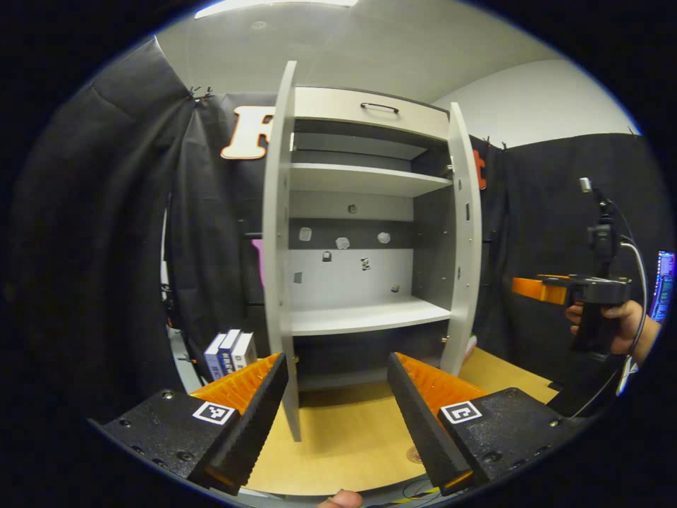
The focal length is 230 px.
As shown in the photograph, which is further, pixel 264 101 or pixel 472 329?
pixel 472 329

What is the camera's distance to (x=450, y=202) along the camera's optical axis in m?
0.593

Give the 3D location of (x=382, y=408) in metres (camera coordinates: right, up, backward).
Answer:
(0.136, -0.536, -0.530)

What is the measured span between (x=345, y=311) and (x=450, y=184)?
541 mm

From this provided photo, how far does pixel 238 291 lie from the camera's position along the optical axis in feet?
2.551

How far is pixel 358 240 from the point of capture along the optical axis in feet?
2.600

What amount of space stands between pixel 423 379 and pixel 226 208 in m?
0.828

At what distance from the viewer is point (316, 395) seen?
0.603m

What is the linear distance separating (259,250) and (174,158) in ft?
1.733

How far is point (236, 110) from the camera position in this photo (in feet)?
2.223

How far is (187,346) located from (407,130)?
113.2cm

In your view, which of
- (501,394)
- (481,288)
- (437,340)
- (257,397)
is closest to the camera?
(501,394)

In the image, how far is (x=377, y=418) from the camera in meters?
0.483

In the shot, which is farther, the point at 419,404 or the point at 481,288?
the point at 481,288

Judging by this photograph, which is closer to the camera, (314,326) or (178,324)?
(314,326)

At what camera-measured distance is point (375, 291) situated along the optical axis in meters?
0.811

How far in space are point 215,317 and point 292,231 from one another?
1.569ft

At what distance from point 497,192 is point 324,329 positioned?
1.132 m

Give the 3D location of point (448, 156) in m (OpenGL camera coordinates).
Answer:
(0.332, 0.338, -0.568)

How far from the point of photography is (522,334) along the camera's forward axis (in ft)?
2.873

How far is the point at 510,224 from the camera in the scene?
931mm

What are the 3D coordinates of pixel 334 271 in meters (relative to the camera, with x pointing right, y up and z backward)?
(-0.013, -0.071, -0.780)

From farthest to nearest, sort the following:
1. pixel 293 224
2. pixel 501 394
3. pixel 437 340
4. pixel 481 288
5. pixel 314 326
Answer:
pixel 481 288
pixel 293 224
pixel 437 340
pixel 314 326
pixel 501 394
